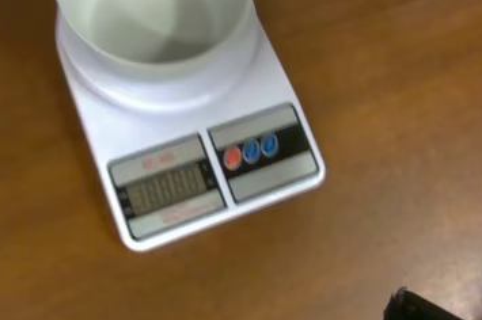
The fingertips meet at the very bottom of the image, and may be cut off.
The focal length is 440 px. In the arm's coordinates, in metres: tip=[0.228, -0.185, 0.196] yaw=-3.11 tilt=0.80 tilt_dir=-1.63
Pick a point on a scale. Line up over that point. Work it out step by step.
Scale: at (207, 153)
Going straight down, the gripper lands at: (154, 309)
Offset right in the image ≈ 0.033 m
Offset up in the image ≈ 0.103 m
Image right, in the arm's axes = (cos(yaw), sin(yaw)) = (cos(-3.11), sin(-3.11)) = (-1.000, -0.032)
Image up, in the arm's axes = (-sin(yaw), cos(yaw)) = (0.032, -1.000)
Move = offset right · image right + offset up · image up = 0.033 · (-1.000, -0.032) + 0.103 · (0.032, -1.000) = (-0.030, -0.104) m
New position = tip + move = (0.228, -0.185) + (-0.030, -0.104) = (0.198, -0.289) m
Distance to move = √((-0.030)² + (-0.104)²) = 0.108 m
Lined up before moving (within 0.02 m)? 0.108 ≥ 0.02, so no
